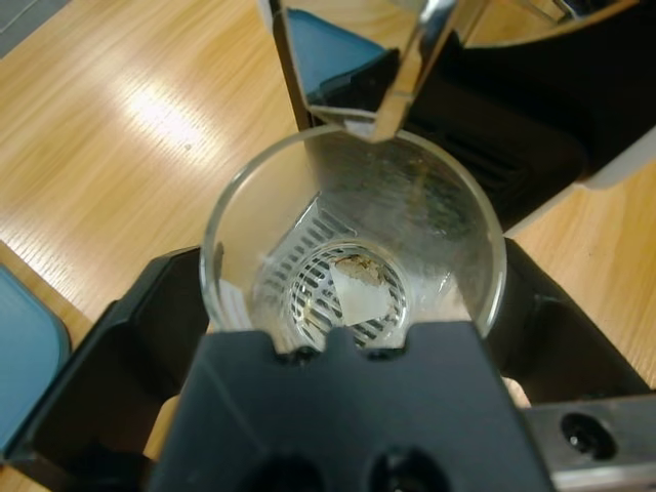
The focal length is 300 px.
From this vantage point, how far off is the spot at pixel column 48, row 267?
Approximately 7.4 in
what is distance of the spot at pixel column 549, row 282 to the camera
Approximately 3.0 in
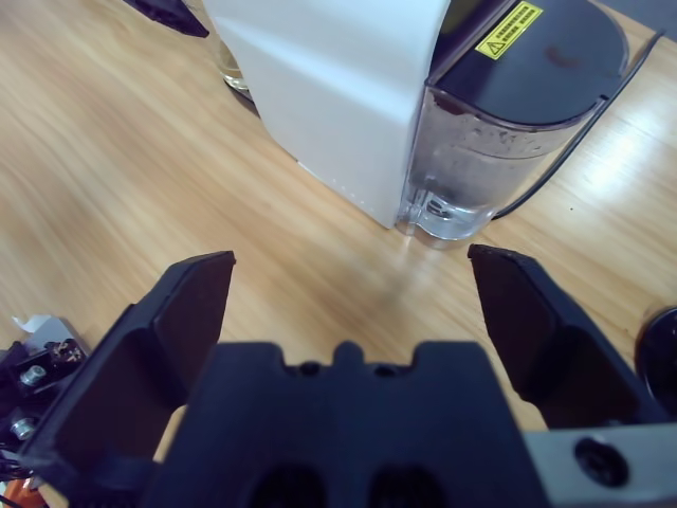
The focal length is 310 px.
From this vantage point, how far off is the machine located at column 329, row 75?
Approximately 7.4 in
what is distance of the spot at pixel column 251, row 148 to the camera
Approximately 13.7 in
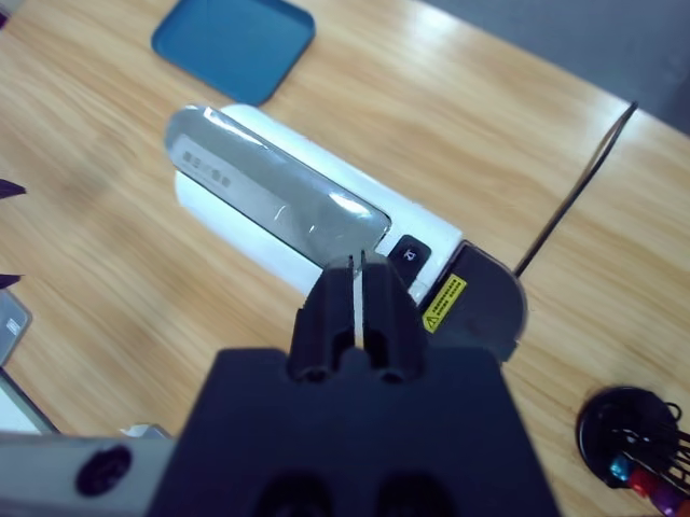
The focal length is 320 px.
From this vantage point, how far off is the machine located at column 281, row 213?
Approximately 8.0 in
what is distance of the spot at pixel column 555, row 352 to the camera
Approximately 14.8 in
